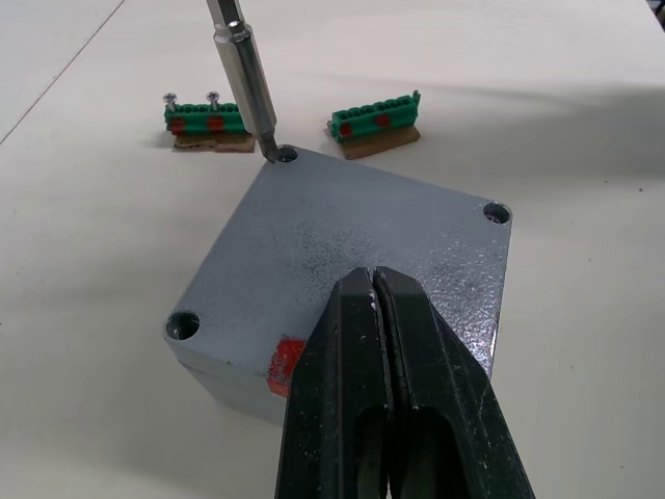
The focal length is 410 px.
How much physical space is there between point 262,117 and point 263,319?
0.229 ft

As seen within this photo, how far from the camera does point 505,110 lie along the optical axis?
0.245 m

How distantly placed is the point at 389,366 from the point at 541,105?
0.244m

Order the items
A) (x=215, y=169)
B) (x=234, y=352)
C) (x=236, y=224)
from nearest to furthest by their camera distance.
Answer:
(x=234, y=352)
(x=236, y=224)
(x=215, y=169)

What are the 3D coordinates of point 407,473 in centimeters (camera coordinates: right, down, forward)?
(1.2, 3.5, 6.2)

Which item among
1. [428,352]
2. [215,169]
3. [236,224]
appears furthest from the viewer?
[215,169]

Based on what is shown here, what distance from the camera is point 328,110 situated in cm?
23.9

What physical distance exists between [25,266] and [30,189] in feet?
0.153

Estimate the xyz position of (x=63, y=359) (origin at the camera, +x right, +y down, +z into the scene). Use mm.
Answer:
(-98, 41, 147)

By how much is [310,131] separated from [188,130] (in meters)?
0.065

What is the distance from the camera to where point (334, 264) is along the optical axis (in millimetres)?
107

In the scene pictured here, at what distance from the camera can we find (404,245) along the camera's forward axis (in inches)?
4.31

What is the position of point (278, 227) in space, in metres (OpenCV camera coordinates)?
(-0.015, -0.006, 0.114)

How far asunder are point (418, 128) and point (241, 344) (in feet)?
0.590

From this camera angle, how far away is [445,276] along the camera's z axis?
105mm

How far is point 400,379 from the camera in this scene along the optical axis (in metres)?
0.062

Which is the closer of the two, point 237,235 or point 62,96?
point 237,235

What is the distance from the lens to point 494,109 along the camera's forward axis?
0.245 meters

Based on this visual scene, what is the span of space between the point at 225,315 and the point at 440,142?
171 millimetres

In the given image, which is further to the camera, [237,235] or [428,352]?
[237,235]

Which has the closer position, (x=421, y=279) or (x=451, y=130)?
(x=421, y=279)

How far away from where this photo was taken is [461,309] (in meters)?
0.099

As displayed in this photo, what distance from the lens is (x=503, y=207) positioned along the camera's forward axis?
0.387ft
